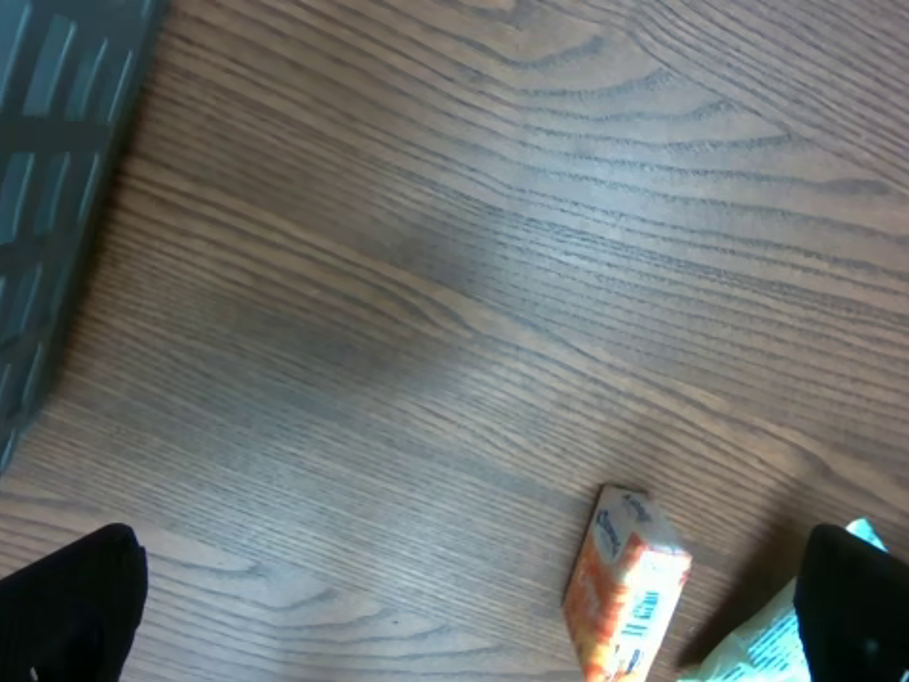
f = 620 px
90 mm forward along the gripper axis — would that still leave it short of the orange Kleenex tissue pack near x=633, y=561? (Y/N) Y
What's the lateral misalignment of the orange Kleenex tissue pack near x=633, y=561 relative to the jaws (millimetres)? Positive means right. +72
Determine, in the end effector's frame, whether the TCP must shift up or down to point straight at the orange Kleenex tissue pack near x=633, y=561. down
